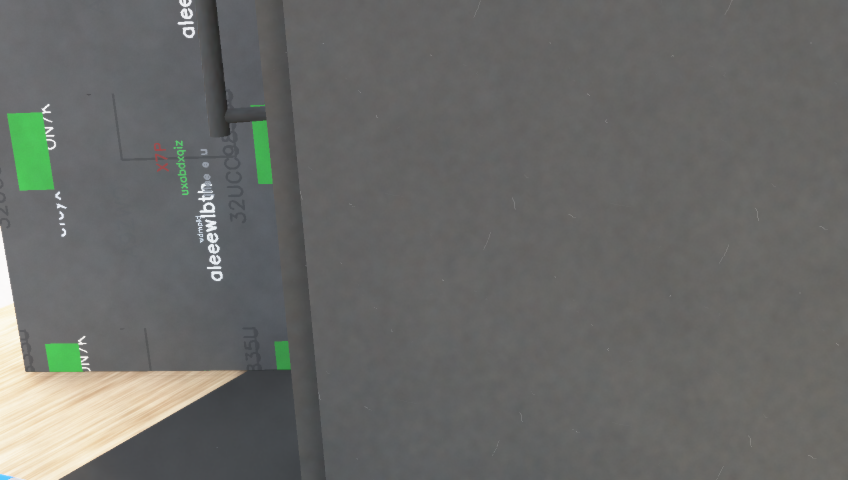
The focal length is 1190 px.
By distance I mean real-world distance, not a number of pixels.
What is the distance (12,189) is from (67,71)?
0.09 metres

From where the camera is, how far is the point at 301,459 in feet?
1.83

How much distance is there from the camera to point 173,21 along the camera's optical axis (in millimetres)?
761

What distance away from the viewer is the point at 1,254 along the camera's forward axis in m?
1.91

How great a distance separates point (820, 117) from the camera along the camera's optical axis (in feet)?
1.41

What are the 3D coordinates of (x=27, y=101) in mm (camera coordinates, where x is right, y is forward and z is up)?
(-261, 788, 91)

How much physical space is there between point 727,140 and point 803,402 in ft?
0.35

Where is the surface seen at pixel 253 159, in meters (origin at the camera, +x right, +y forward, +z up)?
(-0.112, 0.784, 0.053)

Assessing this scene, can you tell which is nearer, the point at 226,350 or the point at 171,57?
the point at 171,57

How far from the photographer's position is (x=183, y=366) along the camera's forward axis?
0.84 metres

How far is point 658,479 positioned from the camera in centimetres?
49.6

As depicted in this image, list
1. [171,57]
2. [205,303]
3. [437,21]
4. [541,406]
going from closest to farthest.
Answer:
[437,21] → [541,406] → [171,57] → [205,303]

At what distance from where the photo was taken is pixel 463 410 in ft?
1.70

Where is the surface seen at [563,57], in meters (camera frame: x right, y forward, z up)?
(0.053, 0.454, 0.069)

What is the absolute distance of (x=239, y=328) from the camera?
0.82 metres

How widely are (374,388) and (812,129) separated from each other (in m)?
0.22

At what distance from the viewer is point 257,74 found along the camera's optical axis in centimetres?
76.6

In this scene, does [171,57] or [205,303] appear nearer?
[171,57]

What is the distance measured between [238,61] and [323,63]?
11.38 inches

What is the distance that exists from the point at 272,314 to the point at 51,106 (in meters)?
0.20

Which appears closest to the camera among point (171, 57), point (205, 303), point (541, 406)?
point (541, 406)

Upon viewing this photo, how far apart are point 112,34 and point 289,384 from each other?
0.845 ft
